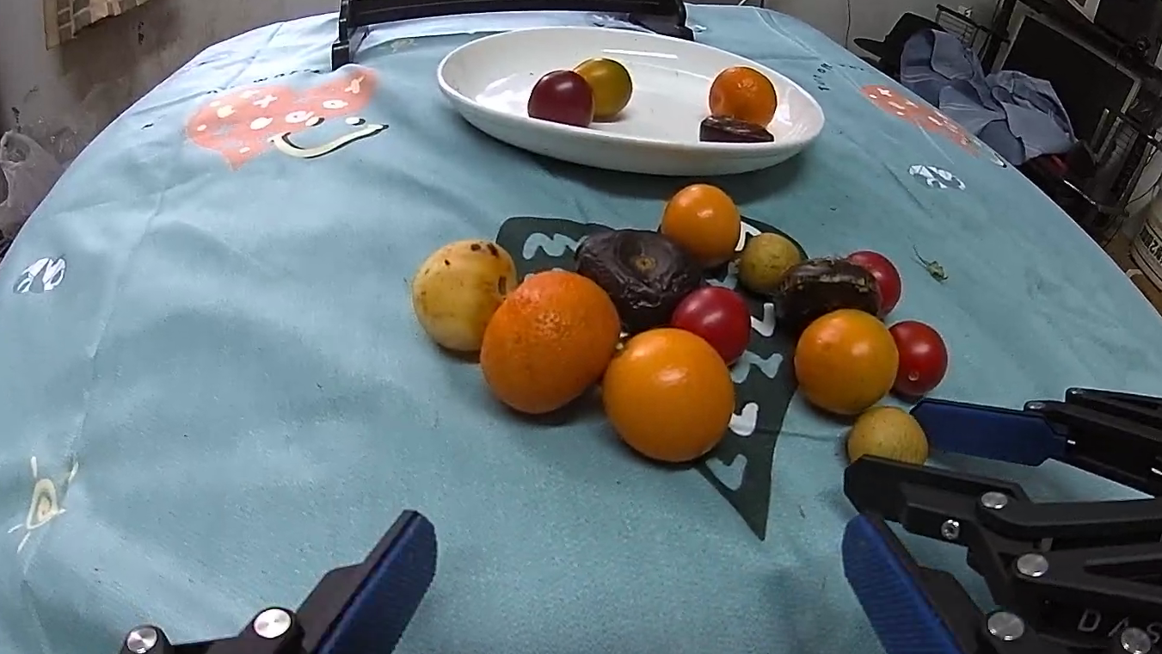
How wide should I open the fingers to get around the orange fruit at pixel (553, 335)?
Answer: 4.4 centimeters.
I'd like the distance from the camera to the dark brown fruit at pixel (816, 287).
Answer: 18.0 centimeters.
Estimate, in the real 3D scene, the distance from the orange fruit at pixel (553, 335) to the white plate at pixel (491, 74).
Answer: 28.1 centimeters.
